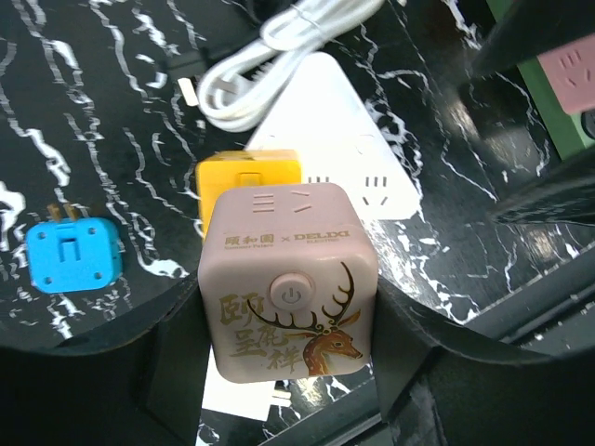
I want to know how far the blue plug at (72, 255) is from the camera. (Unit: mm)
282
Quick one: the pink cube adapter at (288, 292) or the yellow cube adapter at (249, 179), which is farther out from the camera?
yellow cube adapter
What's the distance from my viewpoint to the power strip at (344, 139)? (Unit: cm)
25.5
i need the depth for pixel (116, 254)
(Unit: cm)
29.3
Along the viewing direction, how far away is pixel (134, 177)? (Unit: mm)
295
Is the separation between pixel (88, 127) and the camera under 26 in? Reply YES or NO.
YES.
